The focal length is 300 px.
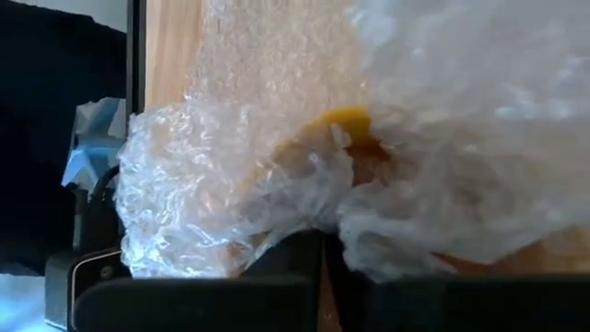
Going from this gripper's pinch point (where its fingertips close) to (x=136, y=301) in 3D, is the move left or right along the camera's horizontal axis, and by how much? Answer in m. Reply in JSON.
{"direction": "left", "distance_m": 0.028}

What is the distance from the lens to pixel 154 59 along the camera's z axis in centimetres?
22.5

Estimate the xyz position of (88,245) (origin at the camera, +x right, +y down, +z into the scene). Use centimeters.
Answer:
(-13.3, 5.1, 19.2)

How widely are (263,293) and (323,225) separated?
2.13 inches

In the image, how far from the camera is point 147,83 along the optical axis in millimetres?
228

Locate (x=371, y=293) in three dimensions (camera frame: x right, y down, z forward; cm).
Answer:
(1.5, 2.4, 5.7)

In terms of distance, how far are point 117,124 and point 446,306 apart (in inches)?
10.19

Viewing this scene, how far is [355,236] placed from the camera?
76 millimetres

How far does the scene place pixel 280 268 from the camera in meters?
0.060

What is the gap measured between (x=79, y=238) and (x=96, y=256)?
2.0cm

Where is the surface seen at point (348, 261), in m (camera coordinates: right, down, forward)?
(0.013, 0.022, 0.070)

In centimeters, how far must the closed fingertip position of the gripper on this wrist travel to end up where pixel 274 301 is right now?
7.7

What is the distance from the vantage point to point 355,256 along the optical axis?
6.7cm

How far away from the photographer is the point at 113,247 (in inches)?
7.81

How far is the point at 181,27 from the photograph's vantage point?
21.7 cm

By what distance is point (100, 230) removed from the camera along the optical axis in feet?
0.668

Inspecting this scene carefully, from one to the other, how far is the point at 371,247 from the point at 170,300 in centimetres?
4.9

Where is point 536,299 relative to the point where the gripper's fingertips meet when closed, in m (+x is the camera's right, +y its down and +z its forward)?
(0.018, -0.003, -0.075)

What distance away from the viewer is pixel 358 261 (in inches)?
2.57
